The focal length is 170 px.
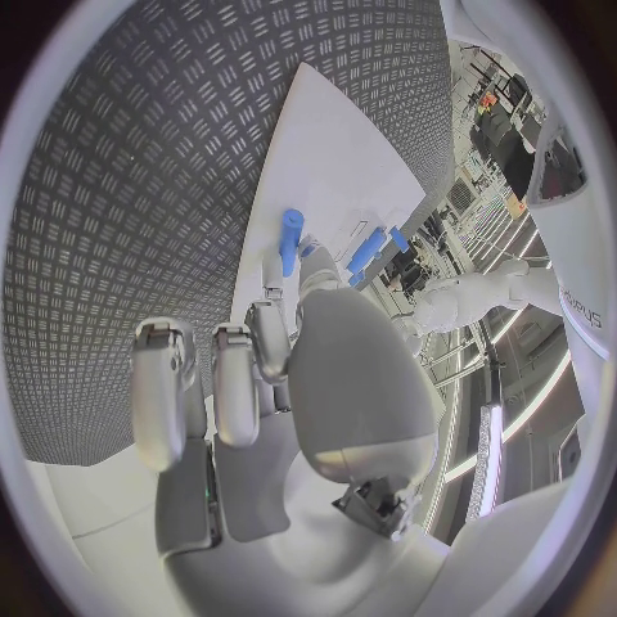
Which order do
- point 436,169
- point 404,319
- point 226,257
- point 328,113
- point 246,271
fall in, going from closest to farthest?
1. point 328,113
2. point 226,257
3. point 246,271
4. point 436,169
5. point 404,319

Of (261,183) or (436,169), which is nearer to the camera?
(261,183)

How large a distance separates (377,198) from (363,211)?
2.3 cm

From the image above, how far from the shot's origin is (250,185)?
0.08 metres

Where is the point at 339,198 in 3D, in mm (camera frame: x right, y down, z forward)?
(33, -75, 136)

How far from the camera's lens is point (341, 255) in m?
0.20

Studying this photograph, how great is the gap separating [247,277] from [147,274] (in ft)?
0.26

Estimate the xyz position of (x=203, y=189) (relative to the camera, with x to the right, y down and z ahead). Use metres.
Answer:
(-0.048, -0.046, 0.069)

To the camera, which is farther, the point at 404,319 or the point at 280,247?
the point at 404,319

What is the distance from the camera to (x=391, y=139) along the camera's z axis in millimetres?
111

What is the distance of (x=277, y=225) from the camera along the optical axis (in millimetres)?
117

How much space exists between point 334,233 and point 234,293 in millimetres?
112

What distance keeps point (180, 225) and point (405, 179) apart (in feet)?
0.82

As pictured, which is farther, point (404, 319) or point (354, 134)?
point (404, 319)

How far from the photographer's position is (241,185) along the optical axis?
81mm

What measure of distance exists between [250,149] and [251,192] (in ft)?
0.07

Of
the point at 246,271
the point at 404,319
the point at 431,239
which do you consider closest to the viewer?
the point at 246,271

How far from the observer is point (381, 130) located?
9.8 centimetres

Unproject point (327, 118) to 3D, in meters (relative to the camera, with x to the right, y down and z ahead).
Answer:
(0.014, -0.083, 0.073)

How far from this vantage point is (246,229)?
0.11m

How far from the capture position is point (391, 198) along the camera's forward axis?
7.76 inches

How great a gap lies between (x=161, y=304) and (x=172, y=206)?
63 millimetres

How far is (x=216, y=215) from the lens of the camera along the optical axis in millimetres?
84
